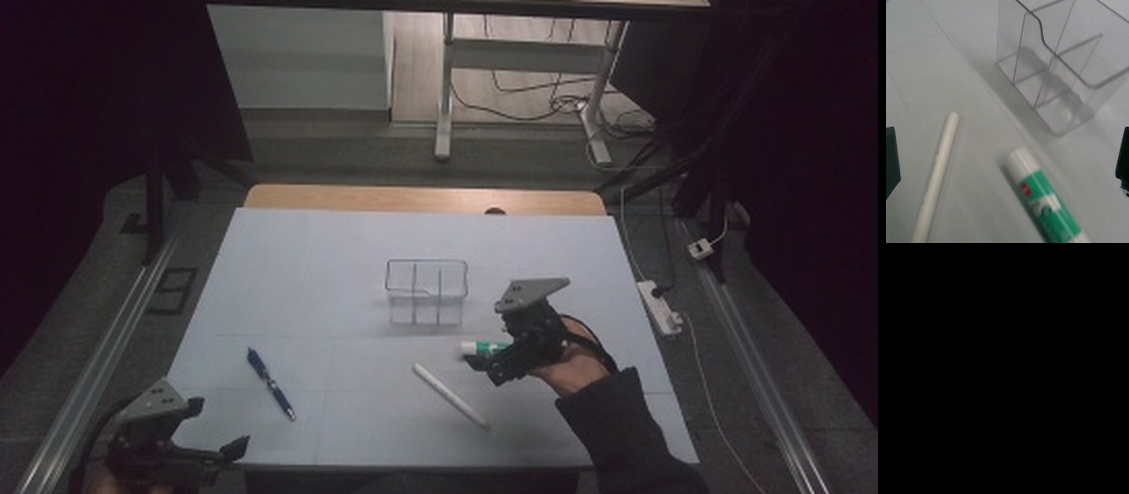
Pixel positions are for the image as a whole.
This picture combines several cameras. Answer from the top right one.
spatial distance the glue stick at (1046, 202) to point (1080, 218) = 0.044 metres
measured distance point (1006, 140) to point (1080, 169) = 0.079 metres
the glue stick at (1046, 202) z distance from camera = 0.182 metres
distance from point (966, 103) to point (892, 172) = 0.172 metres
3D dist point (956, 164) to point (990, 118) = 0.064 metres
